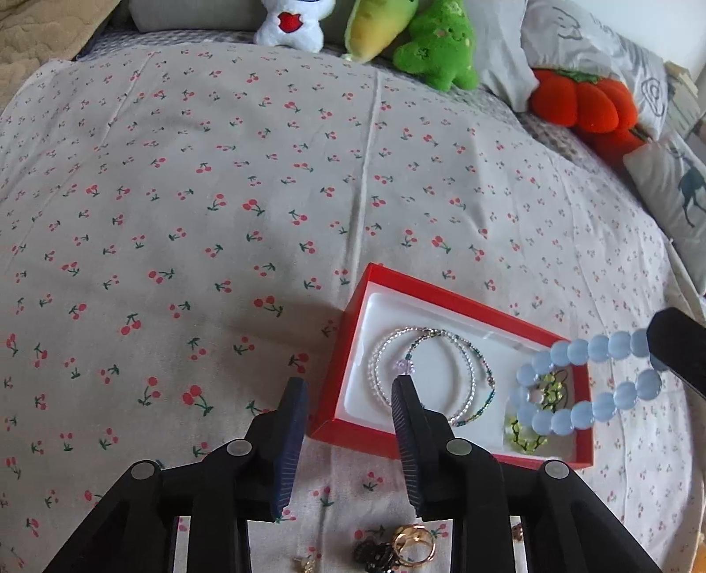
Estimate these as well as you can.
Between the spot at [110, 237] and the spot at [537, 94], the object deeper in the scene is the spot at [537, 94].
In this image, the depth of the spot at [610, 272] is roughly 0.37 m.
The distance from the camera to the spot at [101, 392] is 0.14 m.
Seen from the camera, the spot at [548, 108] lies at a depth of 0.59 m.
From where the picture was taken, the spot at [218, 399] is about 0.17 m away.
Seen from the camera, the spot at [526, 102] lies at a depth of 0.62 m.
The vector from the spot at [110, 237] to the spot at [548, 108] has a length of 0.88 m.
